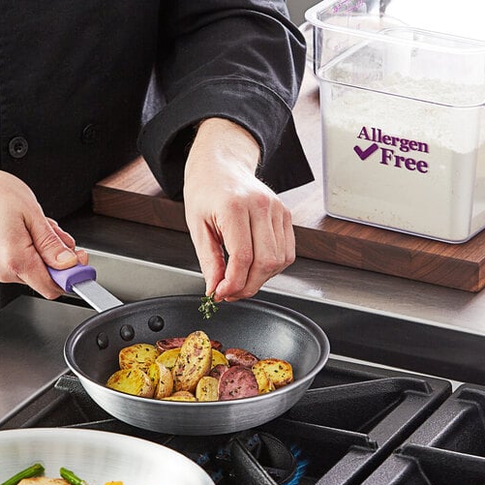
i need the depth for the fry pan seen at (182,321)
Report lengths in metres. Tell me briefly.
The camera is separated from the fry pan seen at (182,321) by 1.47 metres.
